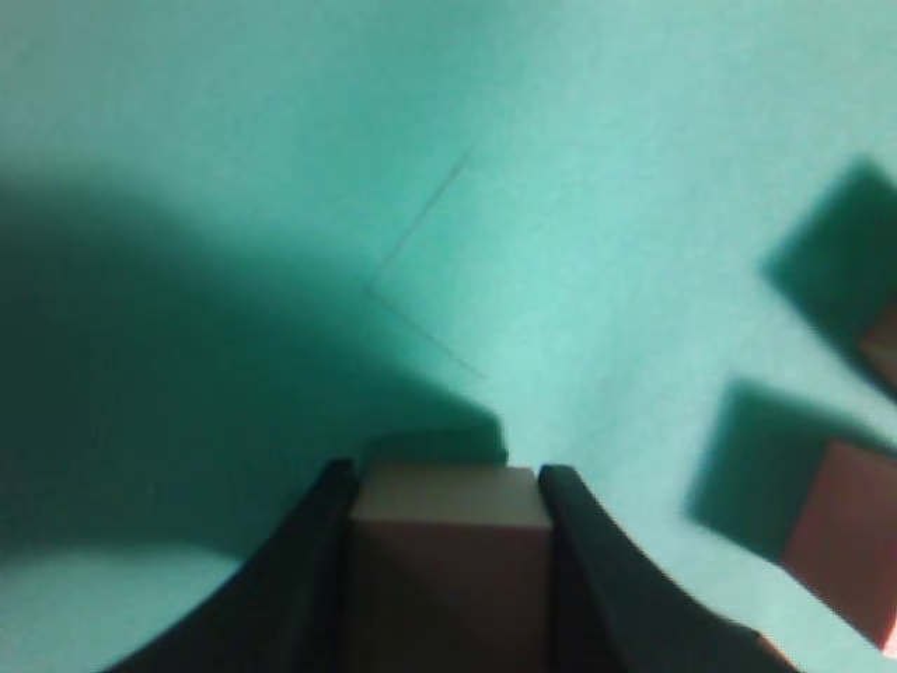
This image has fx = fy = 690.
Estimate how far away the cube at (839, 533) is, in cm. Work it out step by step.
Real span ~ 3.3 cm
Edges: (839, 440), (839, 613)
Span in the image = 613 - 440 = 173 px
Depth = focal length * real span / span in the image = 690 * 3.3 / 173 = 13.2 cm
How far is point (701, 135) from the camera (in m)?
0.130
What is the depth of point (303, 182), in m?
0.119
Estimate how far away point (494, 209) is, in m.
0.125
